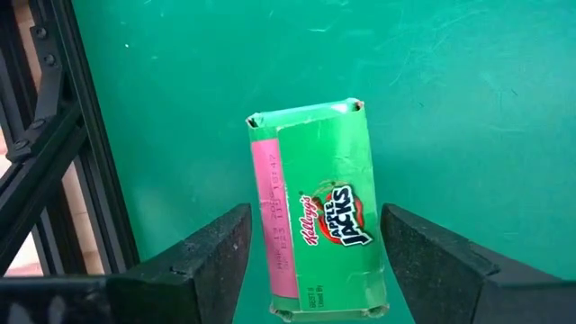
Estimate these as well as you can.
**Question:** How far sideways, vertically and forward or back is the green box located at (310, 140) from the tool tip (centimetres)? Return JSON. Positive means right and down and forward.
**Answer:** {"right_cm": -0.3, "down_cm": -2.9, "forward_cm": 0.0}

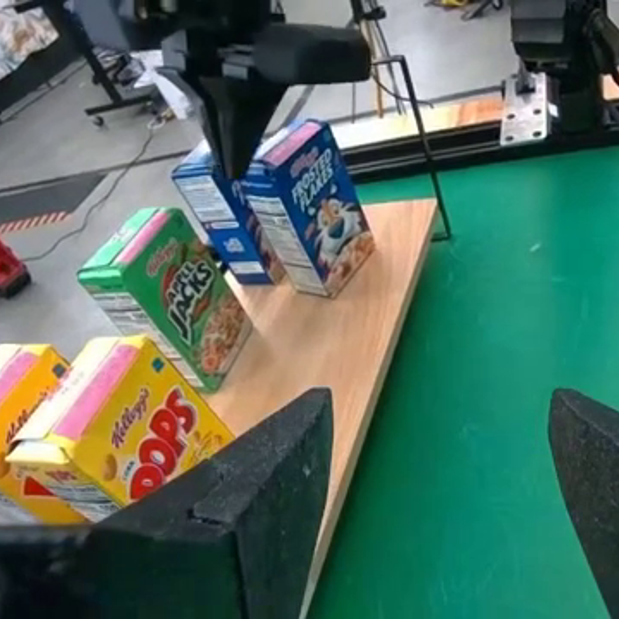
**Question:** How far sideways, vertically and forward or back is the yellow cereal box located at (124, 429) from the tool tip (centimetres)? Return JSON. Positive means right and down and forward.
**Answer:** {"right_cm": -13.9, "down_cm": 8.7, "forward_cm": 13.4}

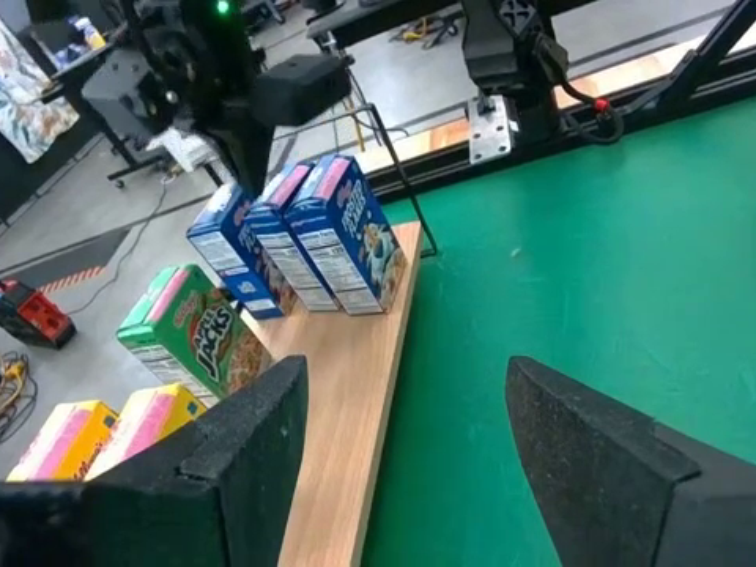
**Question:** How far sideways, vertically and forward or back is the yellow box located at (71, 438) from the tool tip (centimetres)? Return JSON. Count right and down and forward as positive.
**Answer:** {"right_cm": -18.6, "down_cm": 13.4, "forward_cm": 15.9}

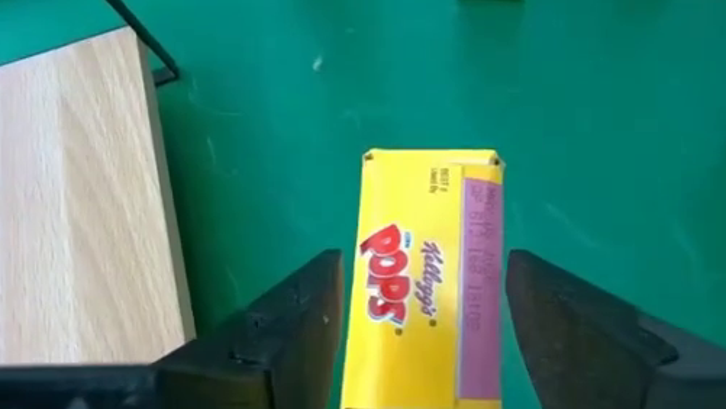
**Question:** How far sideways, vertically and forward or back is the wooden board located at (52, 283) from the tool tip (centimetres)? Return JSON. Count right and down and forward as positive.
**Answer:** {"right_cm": -16.0, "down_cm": 5.7, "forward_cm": 8.5}

